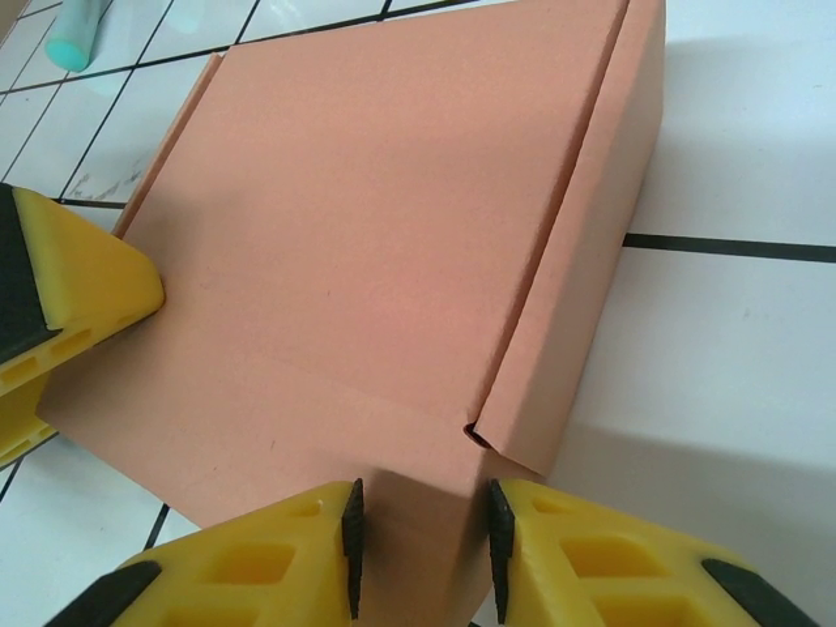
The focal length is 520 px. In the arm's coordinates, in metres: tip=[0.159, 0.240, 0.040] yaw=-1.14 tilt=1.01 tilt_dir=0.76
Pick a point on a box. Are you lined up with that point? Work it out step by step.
Box: pixel (379, 212)
Spot straight below the gripper: (429, 509)
Offset right in the picture ≈ -0.006 m
Offset up in the picture ≈ 0.063 m
Picture right, in the arm's axes = (cos(yaw), sin(yaw)) = (cos(-1.14), sin(-1.14)) = (0.418, -0.909)
Picture up, in the arm's axes = (-sin(yaw), cos(yaw)) = (0.909, 0.418)
Move = offset right × picture right + offset up × picture up = -0.006 × (0.418, -0.909) + 0.063 × (0.909, 0.418) = (0.055, 0.032) m
New position = tip + move = (0.159, 0.240) + (0.055, 0.032) = (0.214, 0.272) m
Distance to move = √(0.055² + 0.032²) = 0.064 m
Lined up (within 0.02 m)? 0.064 ≥ 0.02, so no
